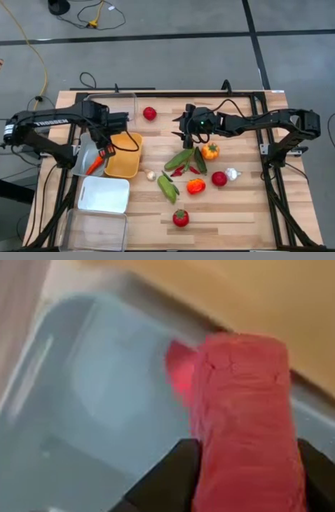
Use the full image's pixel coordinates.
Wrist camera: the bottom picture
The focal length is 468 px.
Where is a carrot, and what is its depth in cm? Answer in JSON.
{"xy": [250, 465], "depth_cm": 8.3}
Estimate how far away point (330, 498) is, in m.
0.076
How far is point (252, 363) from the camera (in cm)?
9.9
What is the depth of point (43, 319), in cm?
20.5
